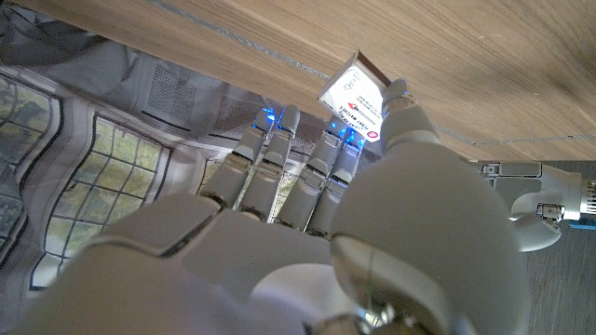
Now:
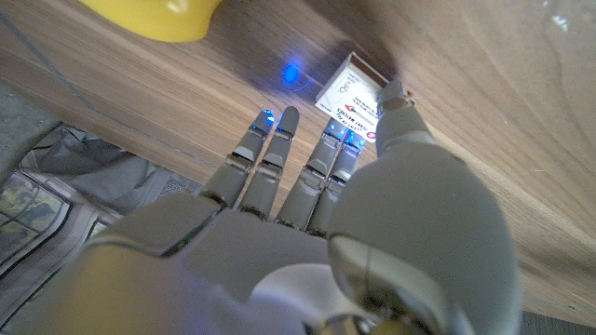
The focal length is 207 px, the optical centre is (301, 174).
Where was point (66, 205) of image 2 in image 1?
[55, 101]
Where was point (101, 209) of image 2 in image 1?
[96, 103]
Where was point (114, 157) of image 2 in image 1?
[84, 44]
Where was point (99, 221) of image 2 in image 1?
[98, 115]
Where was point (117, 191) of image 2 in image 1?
[104, 84]
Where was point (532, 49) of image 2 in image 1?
out of view
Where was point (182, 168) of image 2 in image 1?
[168, 47]
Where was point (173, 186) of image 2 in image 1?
[164, 75]
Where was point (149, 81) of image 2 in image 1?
out of view
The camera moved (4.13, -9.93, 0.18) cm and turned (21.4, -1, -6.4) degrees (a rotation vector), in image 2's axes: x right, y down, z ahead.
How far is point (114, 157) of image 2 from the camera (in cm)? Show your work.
Match in image 1: (84, 44)
Lens distortion: small, but non-square pixels can throw off triangulation
Depth by eye ~ 60.5 cm
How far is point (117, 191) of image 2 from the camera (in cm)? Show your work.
Match in image 1: (104, 84)
Lens distortion: small, but non-square pixels can throw off triangulation
Depth by eye ~ 57.0 cm
